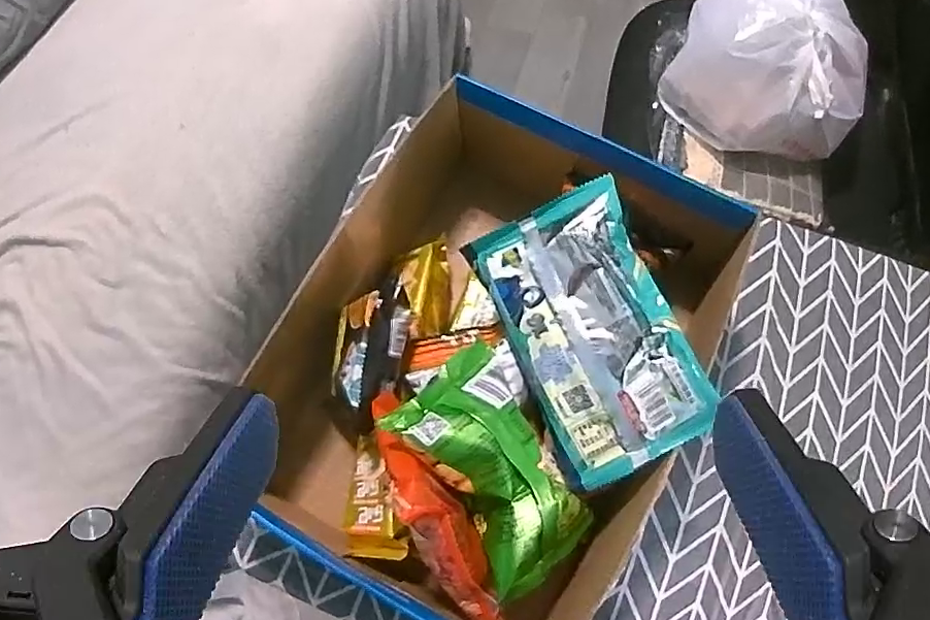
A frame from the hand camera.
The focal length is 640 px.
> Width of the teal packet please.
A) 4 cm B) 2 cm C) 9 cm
C
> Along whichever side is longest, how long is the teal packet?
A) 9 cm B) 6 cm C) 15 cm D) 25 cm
C
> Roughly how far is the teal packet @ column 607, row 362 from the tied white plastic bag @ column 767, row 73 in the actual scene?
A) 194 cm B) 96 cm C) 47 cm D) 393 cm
C
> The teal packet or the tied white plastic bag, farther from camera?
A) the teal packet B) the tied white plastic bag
B
